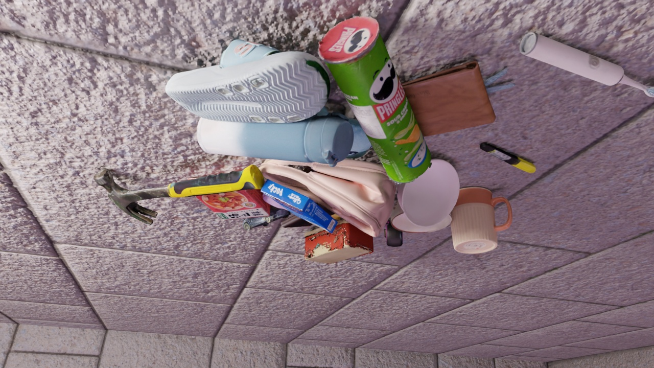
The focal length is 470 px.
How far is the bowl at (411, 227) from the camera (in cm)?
89.6
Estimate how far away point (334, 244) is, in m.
1.01
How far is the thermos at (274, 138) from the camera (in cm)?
63.1
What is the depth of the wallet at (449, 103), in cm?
62.2
